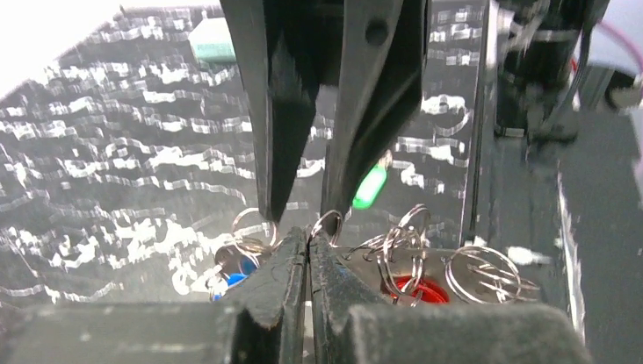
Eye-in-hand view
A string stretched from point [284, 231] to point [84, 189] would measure 0.240 m.
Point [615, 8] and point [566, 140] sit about 0.285 m from each other.
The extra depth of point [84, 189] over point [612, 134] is 0.058 m.
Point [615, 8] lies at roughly 0.495 m from the camera.
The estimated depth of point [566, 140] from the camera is 0.345 m.
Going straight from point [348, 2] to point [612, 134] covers 0.335 m.
